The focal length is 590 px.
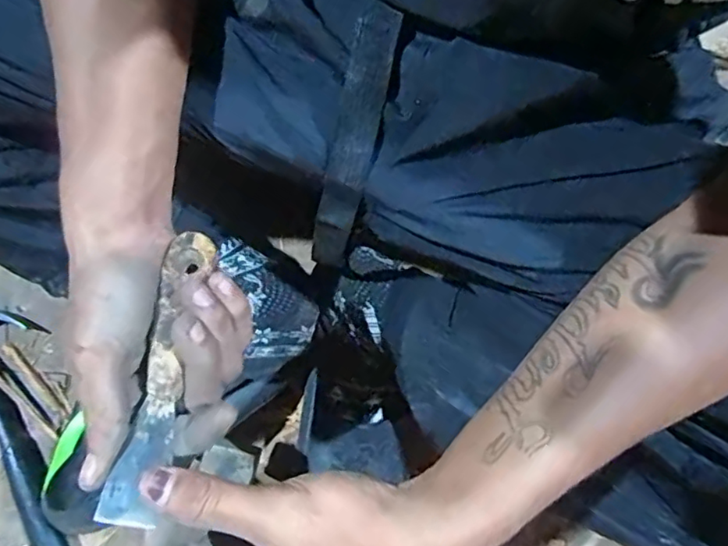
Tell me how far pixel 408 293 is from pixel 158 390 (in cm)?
24.3

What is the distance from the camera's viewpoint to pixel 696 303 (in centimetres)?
27.6

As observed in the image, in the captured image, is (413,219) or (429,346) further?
(429,346)

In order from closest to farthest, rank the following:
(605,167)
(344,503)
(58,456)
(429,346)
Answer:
(344,503) < (605,167) < (429,346) < (58,456)

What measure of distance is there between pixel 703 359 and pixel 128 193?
0.294m

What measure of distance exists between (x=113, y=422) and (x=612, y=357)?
9.13 inches

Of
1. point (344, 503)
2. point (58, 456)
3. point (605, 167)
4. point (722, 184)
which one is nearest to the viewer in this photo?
point (344, 503)

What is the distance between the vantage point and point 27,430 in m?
0.567

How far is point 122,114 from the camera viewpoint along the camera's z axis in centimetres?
30.5

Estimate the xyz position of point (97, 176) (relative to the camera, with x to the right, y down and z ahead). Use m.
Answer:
(-0.141, -0.051, 0.303)

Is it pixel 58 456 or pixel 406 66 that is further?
pixel 58 456

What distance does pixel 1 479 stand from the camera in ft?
1.817

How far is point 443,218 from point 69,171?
211 mm

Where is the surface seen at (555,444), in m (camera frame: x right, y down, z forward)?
(0.085, 0.077, 0.266)

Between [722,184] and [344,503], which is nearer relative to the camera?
[344,503]

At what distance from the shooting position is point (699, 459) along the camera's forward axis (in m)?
0.334

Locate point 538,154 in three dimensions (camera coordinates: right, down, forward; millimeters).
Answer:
(103, -71, 356)

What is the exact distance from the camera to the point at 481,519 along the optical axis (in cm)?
25.7

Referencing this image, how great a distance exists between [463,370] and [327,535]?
213 mm

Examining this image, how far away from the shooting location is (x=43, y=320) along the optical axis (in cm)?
59.0

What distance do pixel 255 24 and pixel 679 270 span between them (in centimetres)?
26.4

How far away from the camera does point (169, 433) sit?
0.904ft

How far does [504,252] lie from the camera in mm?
351
